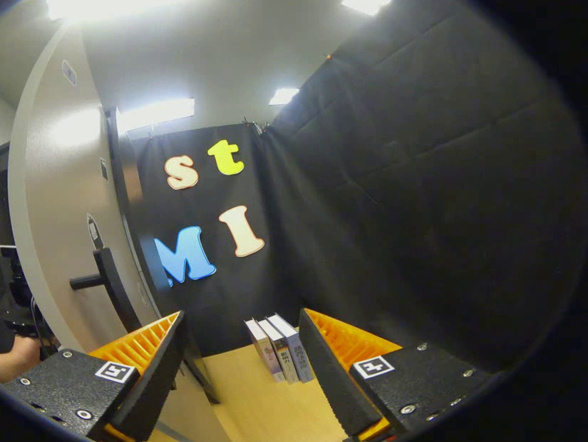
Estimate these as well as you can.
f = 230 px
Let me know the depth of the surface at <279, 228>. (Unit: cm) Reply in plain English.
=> Along the camera's viewing axis, the surface at <279, 228> is 122.5 centimeters out.
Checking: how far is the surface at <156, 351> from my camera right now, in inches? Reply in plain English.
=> The surface at <156, 351> is at a depth of 3.1 inches.
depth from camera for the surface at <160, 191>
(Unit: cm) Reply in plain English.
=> From the viewpoint of this photo, the surface at <160, 191> is 105.1 centimeters away.
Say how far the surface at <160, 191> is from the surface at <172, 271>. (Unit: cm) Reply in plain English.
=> distance from the surface at <160, 191> to the surface at <172, 271> is roughly 50.5 centimeters
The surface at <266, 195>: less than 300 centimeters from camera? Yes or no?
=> Yes.
